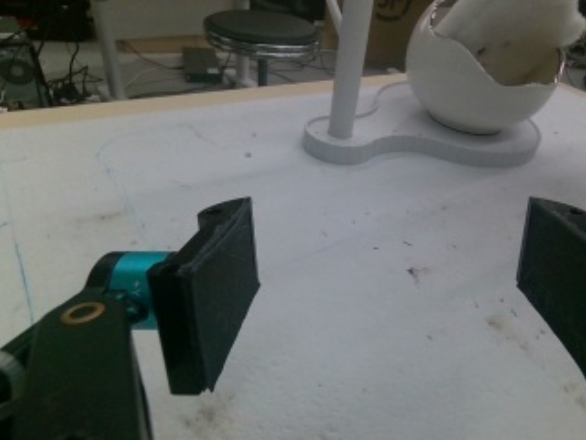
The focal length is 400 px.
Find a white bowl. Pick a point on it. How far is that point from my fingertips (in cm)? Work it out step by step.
Where the fingertips would meet: pixel (387, 246), depth ≈ 11.4 cm
White bowl: pixel (478, 105), depth ≈ 32.9 cm
Forward = object depth - fingertip depth = 32.9 - 11.4 = 21.5 cm
Right of the fingertips ≈ 9.4 cm
Down from the fingertips ≈ -10.3 cm
Distance = sqrt(forward^2 + right^2 + down^2) = sqrt(21.5^2 + 9.4^2 + (-10.3)^2) = 25.6 cm
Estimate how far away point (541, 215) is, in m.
0.102
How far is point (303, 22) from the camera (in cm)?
118.7
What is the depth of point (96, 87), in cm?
168.4
